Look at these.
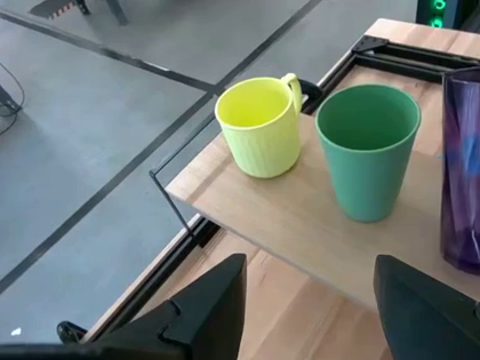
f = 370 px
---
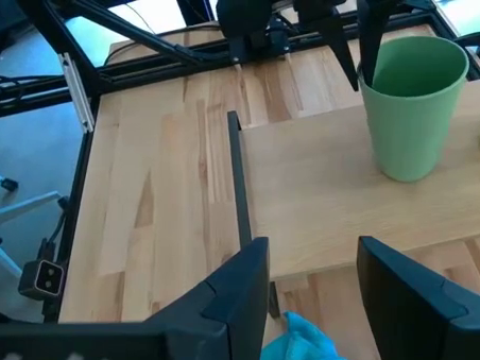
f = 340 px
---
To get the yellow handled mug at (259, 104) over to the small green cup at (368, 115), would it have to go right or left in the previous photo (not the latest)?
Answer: Right.
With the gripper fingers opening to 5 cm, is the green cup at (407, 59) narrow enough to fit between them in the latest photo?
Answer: No.
